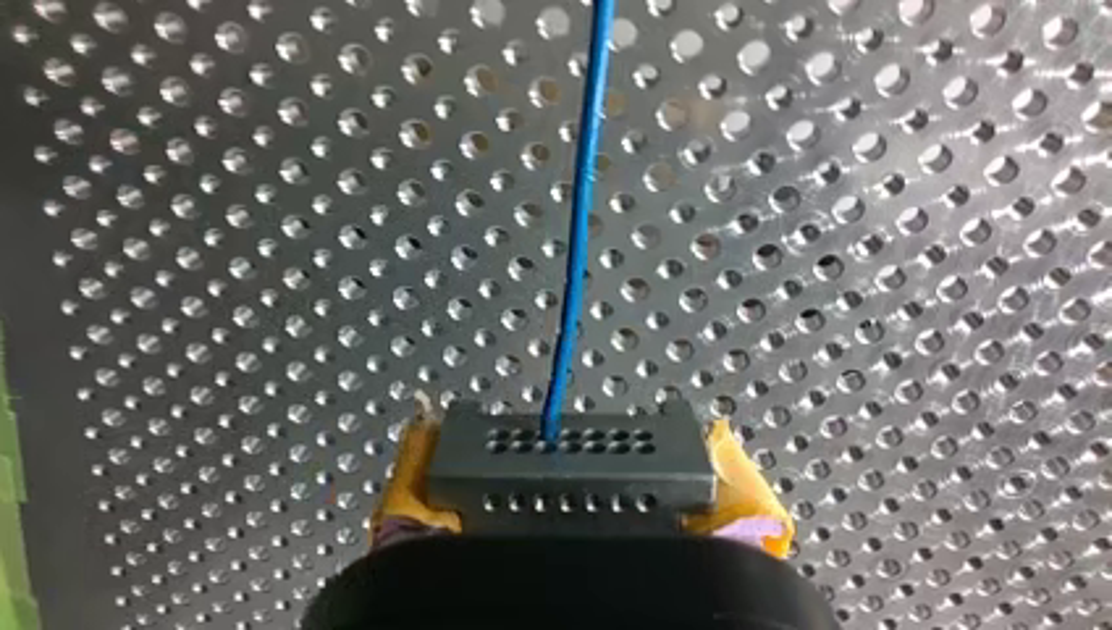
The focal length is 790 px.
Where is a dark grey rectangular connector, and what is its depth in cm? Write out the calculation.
Pixel: (612, 479)
Endpoints: (431, 467), (712, 467)
Size in pixels = 712 - 431 = 281 px
Real size ~ 4.1 cm
Depth = focal length * real size / size in pixels = 790 * 4.1 / 281 = 11.5 cm
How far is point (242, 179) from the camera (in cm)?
27.1
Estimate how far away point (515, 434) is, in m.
0.123
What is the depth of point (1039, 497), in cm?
29.2
